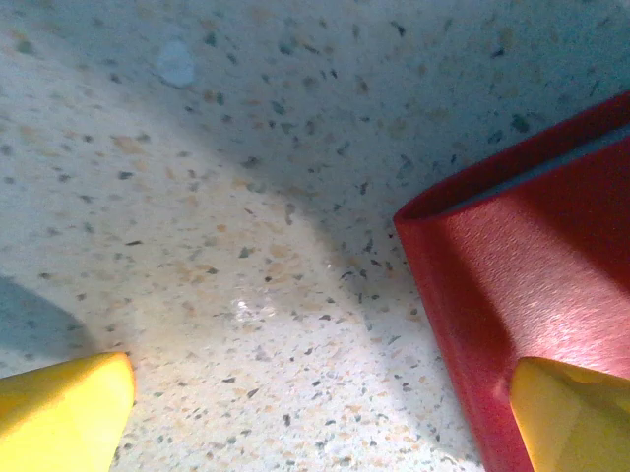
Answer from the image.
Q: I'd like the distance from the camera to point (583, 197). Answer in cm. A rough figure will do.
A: 8 cm
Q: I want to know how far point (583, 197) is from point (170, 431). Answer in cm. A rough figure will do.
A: 12 cm
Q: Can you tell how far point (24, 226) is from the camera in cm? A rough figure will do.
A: 8 cm
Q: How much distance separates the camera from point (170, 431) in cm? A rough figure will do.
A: 11 cm
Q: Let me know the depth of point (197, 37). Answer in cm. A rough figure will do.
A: 7 cm
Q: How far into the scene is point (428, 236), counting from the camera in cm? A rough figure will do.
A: 8 cm
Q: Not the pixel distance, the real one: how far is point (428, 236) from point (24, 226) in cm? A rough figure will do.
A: 9 cm
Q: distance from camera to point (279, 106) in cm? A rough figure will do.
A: 8 cm
